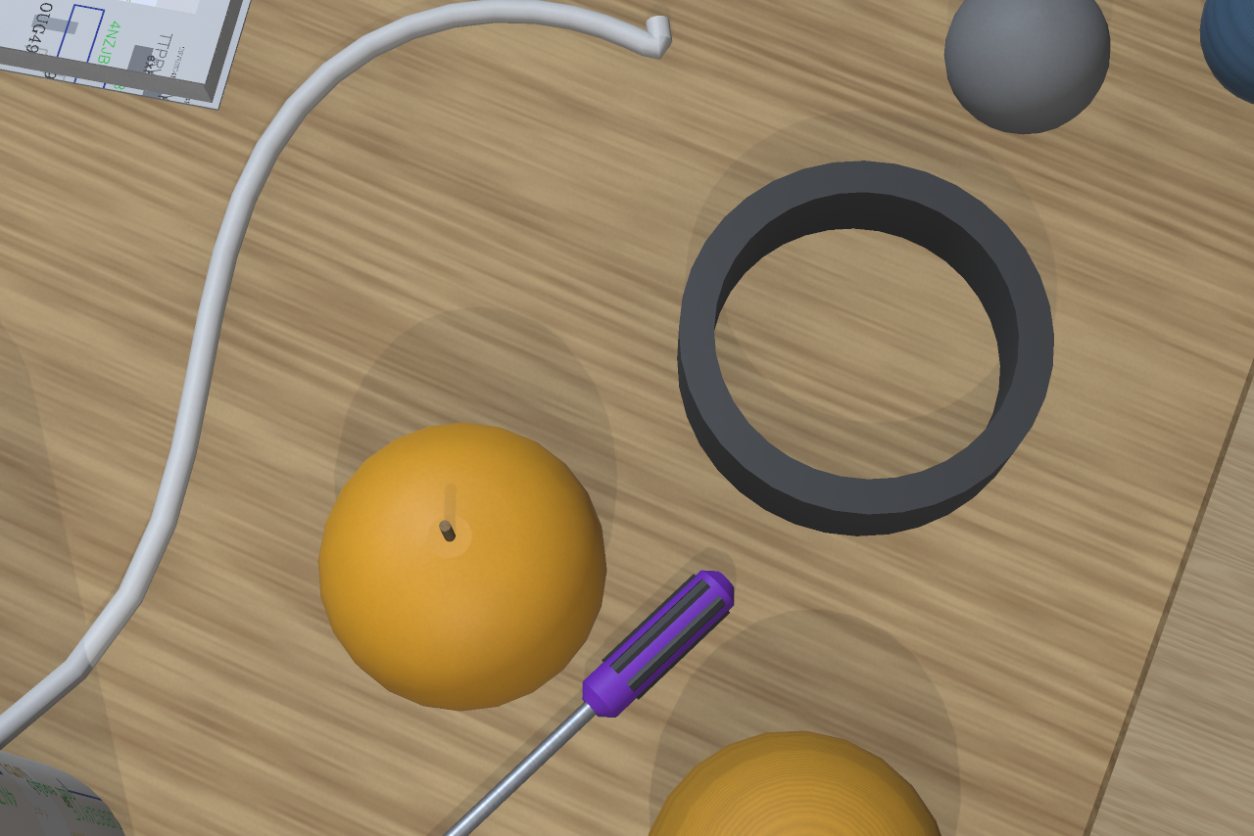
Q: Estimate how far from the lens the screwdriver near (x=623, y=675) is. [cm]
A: 42.5 cm.
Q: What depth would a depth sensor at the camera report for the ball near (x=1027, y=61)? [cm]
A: 44.2 cm.
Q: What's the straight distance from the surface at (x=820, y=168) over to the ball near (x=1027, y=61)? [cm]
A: 5.8 cm.
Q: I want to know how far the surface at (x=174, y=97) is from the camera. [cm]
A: 48.3 cm.
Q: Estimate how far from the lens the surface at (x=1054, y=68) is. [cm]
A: 44.2 cm.
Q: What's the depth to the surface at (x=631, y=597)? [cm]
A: 44.3 cm.
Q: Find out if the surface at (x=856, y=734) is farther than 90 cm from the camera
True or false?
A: False.
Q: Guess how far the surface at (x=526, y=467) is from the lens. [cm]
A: 39.7 cm.
